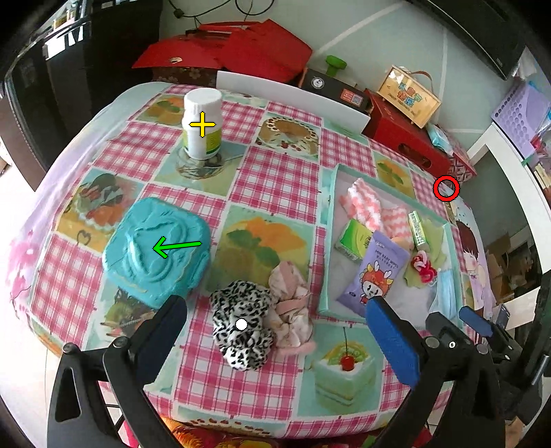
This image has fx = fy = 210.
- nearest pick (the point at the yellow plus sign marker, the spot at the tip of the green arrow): the spot at the tip of the green arrow
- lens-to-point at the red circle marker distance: 462 mm
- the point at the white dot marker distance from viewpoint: 168 mm
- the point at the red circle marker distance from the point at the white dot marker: 650 mm
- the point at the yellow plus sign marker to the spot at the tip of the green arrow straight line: 180 mm
